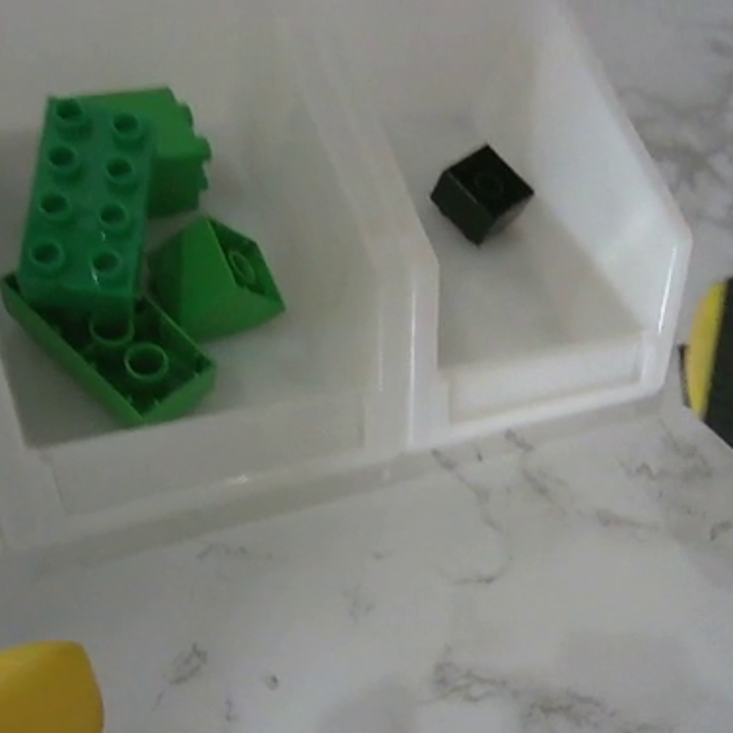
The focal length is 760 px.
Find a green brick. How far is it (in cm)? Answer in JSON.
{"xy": [82, 247], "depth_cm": 22.7}
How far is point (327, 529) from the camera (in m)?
0.272
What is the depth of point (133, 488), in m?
0.215
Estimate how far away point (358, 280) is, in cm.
23.8
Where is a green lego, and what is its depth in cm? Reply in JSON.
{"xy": [212, 279], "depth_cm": 25.8}
